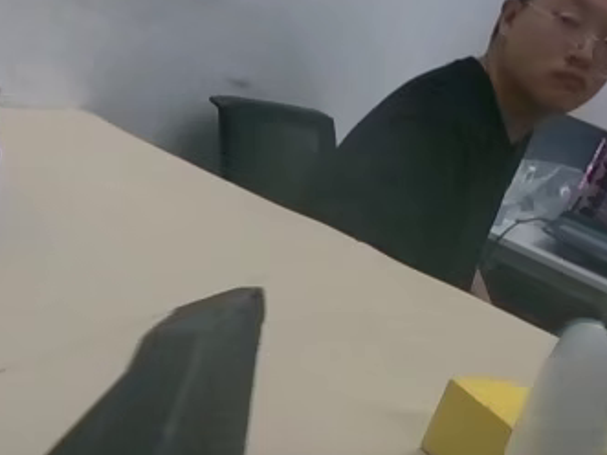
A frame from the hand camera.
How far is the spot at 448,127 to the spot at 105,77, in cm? 42.5 centimetres or so.
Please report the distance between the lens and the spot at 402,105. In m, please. About 0.959 metres.
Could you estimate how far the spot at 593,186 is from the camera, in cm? Estimated at 141.8 centimetres.
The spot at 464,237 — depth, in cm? Close to 95.7 centimetres.
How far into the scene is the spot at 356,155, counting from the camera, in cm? That's 95.4 centimetres.
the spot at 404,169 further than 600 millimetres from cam yes
